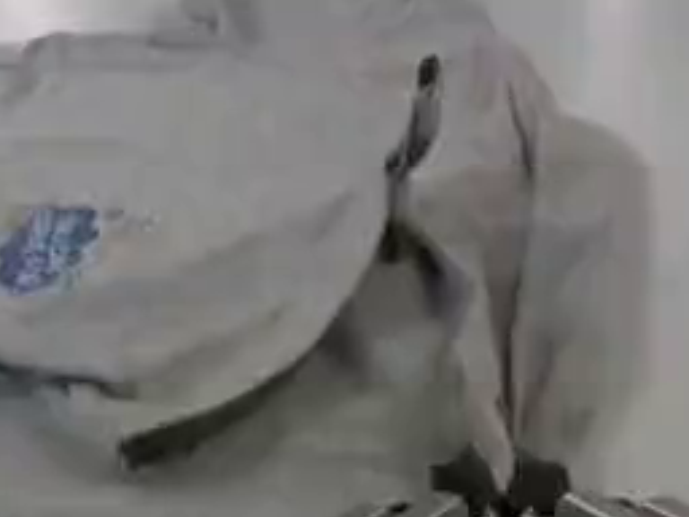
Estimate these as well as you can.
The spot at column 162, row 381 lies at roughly 26 centimeters from the camera.
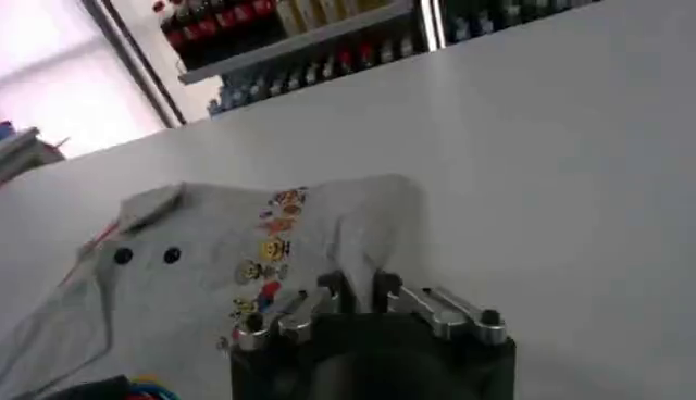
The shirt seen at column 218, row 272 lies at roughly 27 centimeters from the camera.
